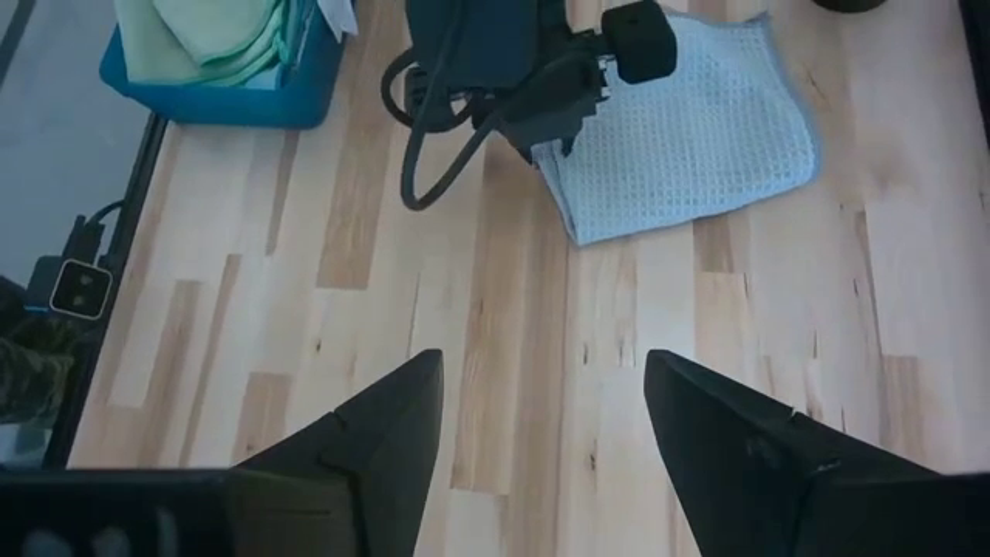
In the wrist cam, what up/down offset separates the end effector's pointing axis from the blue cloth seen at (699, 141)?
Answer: Up 18 mm
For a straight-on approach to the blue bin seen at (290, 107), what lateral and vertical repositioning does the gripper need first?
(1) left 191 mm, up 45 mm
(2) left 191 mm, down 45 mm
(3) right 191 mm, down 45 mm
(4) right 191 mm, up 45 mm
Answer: (1) left 191 mm, up 45 mm
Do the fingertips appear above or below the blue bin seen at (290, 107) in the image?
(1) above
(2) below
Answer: (2) below
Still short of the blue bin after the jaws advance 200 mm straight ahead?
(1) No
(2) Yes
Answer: (2) Yes
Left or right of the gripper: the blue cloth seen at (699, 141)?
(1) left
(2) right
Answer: (2) right
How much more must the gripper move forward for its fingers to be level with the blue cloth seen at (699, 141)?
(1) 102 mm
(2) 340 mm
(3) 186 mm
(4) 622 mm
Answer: (2) 340 mm
